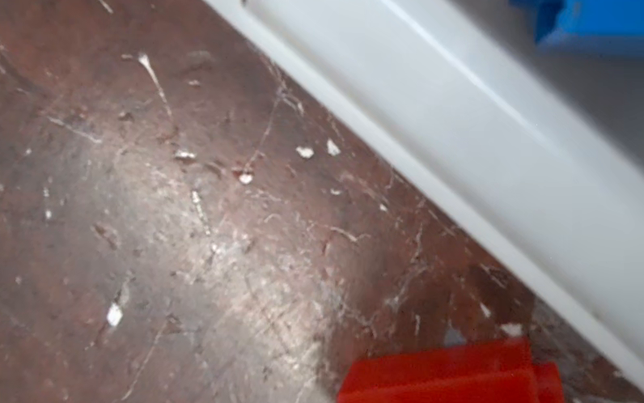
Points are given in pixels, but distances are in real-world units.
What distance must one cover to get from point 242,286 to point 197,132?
33mm

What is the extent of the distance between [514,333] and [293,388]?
0.166 feet

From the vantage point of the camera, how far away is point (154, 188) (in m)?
0.129

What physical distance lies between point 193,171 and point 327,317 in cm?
4.2

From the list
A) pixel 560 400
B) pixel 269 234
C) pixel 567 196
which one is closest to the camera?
pixel 567 196

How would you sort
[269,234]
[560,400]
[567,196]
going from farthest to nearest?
[269,234] → [560,400] → [567,196]

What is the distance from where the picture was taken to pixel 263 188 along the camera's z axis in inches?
4.79

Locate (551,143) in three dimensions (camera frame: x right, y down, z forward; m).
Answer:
(0.028, -0.006, 0.062)

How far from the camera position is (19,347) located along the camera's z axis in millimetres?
146

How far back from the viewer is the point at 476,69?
64 millimetres

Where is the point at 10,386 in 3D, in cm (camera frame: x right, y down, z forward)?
(-7.4, 4.2, 14.8)

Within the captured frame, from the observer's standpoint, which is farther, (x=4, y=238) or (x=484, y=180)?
(x=4, y=238)

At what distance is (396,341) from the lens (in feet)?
0.389

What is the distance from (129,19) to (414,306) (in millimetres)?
84

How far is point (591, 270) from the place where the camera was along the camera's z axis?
69 mm

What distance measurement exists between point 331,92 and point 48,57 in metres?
0.083

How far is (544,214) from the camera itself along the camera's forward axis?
6.8 centimetres

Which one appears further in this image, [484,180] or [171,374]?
[171,374]

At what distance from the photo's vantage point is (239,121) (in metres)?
0.121

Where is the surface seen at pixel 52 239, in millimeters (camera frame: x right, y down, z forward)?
(-61, 8, 138)

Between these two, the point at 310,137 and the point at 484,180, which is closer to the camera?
the point at 484,180

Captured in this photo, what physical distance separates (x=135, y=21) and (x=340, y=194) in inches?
2.23

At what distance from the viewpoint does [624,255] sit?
0.064 meters
